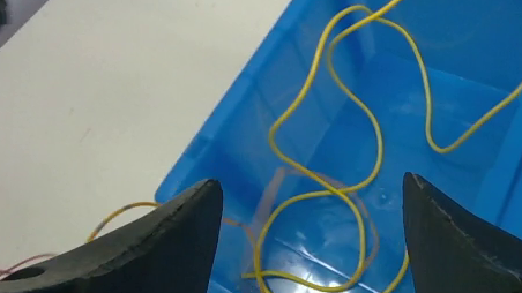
The axial distance from the jaws to the blue plastic bin at (475,30) is 15.7 centimetres.
In this image, the blue plastic bin at (475,30) sits on the gripper's right.
